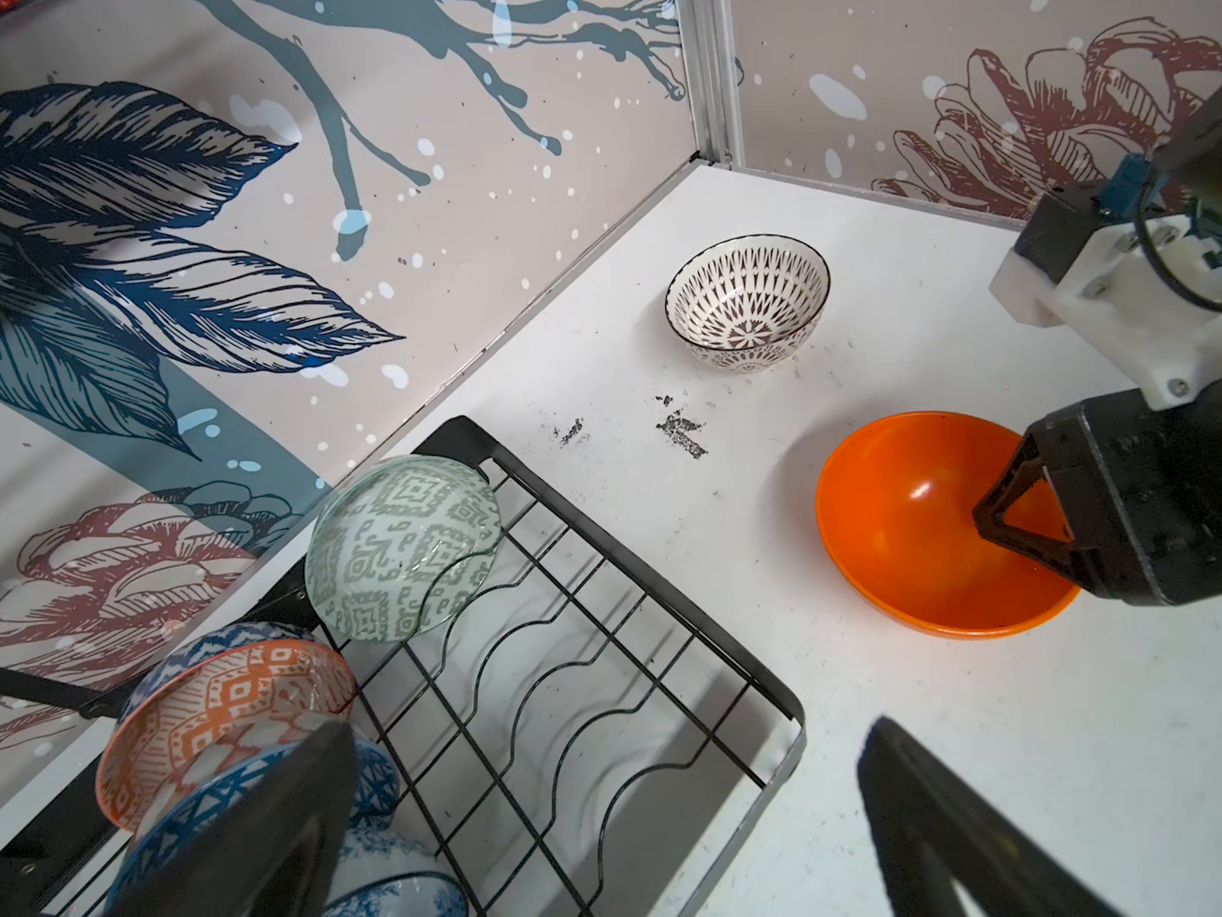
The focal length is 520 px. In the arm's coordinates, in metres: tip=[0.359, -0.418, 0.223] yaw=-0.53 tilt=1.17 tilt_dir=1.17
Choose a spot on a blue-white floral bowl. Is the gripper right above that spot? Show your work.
Blue-white floral bowl: at (389, 881)
Spot straight below the gripper: (724, 841)
Error right in the picture ~ -0.121 m
Error up in the picture ~ -0.014 m
Picture right, in the arm's axes = (cos(yaw), sin(yaw)) = (cos(-0.53), sin(-0.53)) = (0.863, -0.506)
Picture up, in the arm's axes = (-sin(yaw), cos(yaw)) = (0.506, 0.863)
Move = error right * picture right + error up * picture up = -0.121 * (0.863, -0.506) + (-0.014) * (0.506, 0.863) = (-0.112, 0.049) m
New position = tip + move = (0.359, -0.418) + (-0.112, 0.049) = (0.247, -0.369) m
Distance to move = sqrt((-0.112)**2 + 0.049**2) = 0.122 m
Lined up (within 0.02 m)? 0.122 >= 0.02, so no
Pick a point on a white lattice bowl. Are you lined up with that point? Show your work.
White lattice bowl: at (745, 302)
Spot straight below the gripper: (724, 841)
Error right in the picture ~ 0.074 m
Error up in the picture ~ 0.329 m
Picture right, in the arm's axes = (cos(yaw), sin(yaw)) = (cos(-0.53), sin(-0.53)) = (0.863, -0.506)
Picture up, in the arm's axes = (-sin(yaw), cos(yaw)) = (0.506, 0.863)
Move = error right * picture right + error up * picture up = 0.074 * (0.863, -0.506) + 0.329 * (0.506, 0.863) = (0.230, 0.246) m
New position = tip + move = (0.359, -0.418) + (0.230, 0.246) = (0.589, -0.172) m
Distance to move = sqrt(0.230**2 + 0.246**2) = 0.337 m
Lined up (within 0.02 m)? 0.337 >= 0.02, so no
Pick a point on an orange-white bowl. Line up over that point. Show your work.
Orange-white bowl: at (222, 715)
Spot straight below the gripper: (724, 841)
Error right in the picture ~ -0.231 m
Error up in the picture ~ 0.049 m
Picture right, in the arm's axes = (cos(yaw), sin(yaw)) = (cos(-0.53), sin(-0.53)) = (0.863, -0.506)
Picture up, in the arm's axes = (-sin(yaw), cos(yaw)) = (0.506, 0.863)
Move = error right * picture right + error up * picture up = -0.231 * (0.863, -0.506) + 0.049 * (0.506, 0.863) = (-0.175, 0.159) m
New position = tip + move = (0.359, -0.418) + (-0.175, 0.159) = (0.184, -0.259) m
Distance to move = sqrt((-0.175)**2 + 0.159**2) = 0.236 m
Lined up to begin with (within 0.02 m)? 0.236 >= 0.02, so no
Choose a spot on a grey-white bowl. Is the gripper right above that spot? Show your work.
Grey-white bowl: at (400, 547)
Spot straight below the gripper: (724, 841)
Error right in the picture ~ -0.196 m
Error up in the picture ~ 0.162 m
Picture right, in the arm's axes = (cos(yaw), sin(yaw)) = (cos(-0.53), sin(-0.53)) = (0.863, -0.506)
Picture up, in the arm's axes = (-sin(yaw), cos(yaw)) = (0.506, 0.863)
Move = error right * picture right + error up * picture up = -0.196 * (0.863, -0.506) + 0.162 * (0.506, 0.863) = (-0.087, 0.239) m
New position = tip + move = (0.359, -0.418) + (-0.087, 0.239) = (0.272, -0.179) m
Distance to move = sqrt((-0.087)**2 + 0.239**2) = 0.254 m
Lined up (within 0.02 m)? 0.254 >= 0.02, so no
